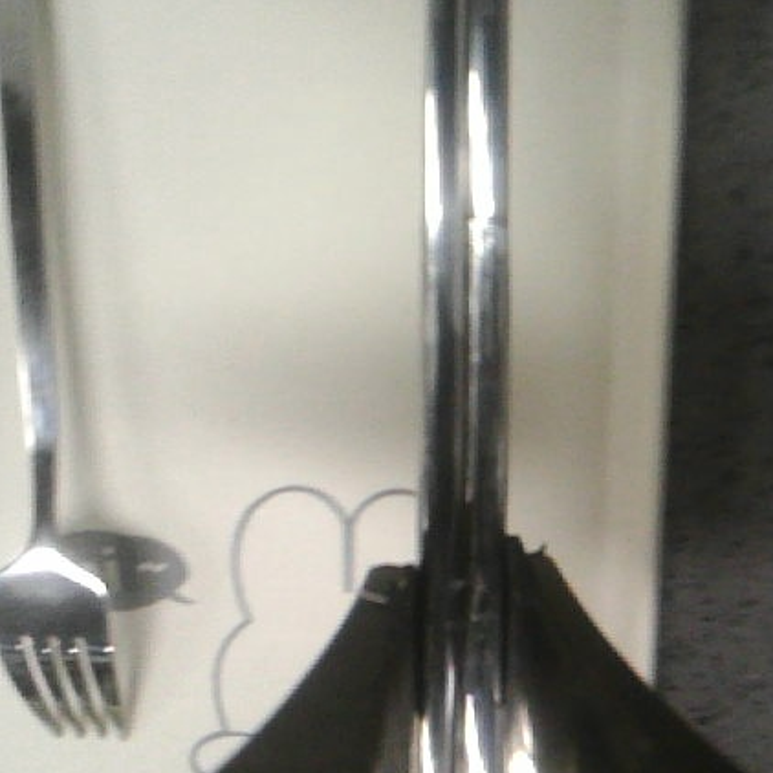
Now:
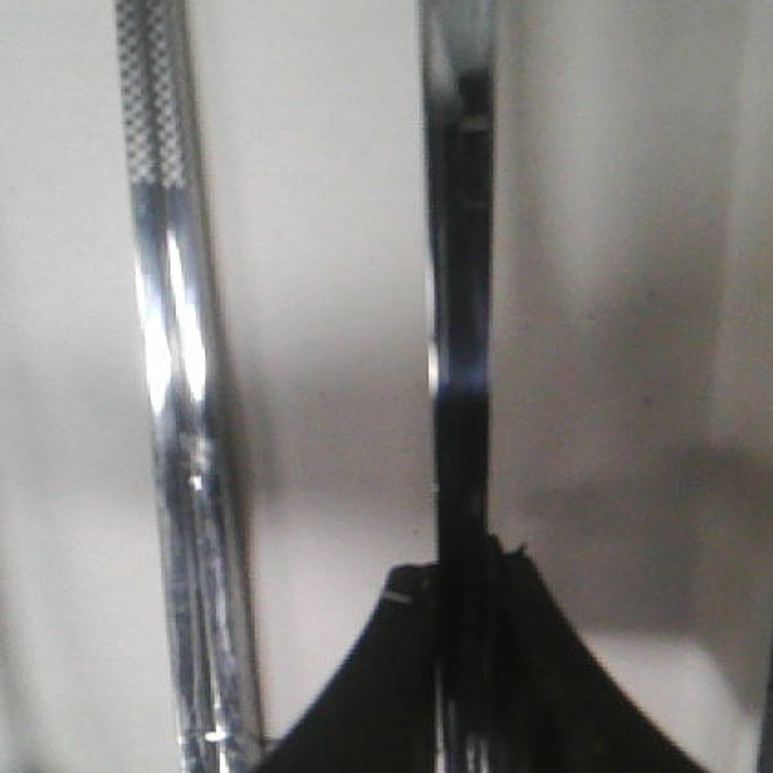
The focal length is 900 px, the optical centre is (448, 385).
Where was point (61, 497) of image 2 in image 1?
[149, 280]
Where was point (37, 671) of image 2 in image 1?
[114, 428]
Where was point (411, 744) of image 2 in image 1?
on the gripper
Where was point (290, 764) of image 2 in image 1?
on the gripper
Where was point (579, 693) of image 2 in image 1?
on the gripper
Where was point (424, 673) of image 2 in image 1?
on the gripper
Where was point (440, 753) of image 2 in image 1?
on the gripper
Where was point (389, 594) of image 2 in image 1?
on the gripper
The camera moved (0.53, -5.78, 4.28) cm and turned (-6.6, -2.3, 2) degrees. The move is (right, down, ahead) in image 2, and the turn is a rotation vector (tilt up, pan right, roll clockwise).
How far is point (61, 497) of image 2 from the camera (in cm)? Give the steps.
Match in image 1: (149, 280)
Lens distortion: small
With the camera's turn undone = (149, 280) rotated by (6.6, 2.3, -2) degrees = (178, 185)
Shift in y = 185 - 497 = -312 px
Pixels from centre = 185 - 385 = -200 px
Depth = (focal length * move down - pixels from centre * move ahead) / shift = (900 * (-5.78) - (-200) * 4.28) / (-312) = (-5202 - (-856)) / (-312) = -4346 / (-312) = 13.9 cm
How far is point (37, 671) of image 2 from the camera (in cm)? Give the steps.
Match in image 1: (114, 428)
Lens distortion: small
With the camera's turn undone = (114, 428) rotated by (6.6, 2.3, -2) degrees = (154, 335)
Shift in y = 335 - 671 = -336 px
Pixels from centre = 335 - 385 = -50 px
Depth = (focal length * move down - pixels from centre * move ahead) / shift = (900 * (-5.78) - (-50) * 4.28) / (-336) = (-5202 - (-214)) / (-336) = -4988 / (-336) = 14.8 cm
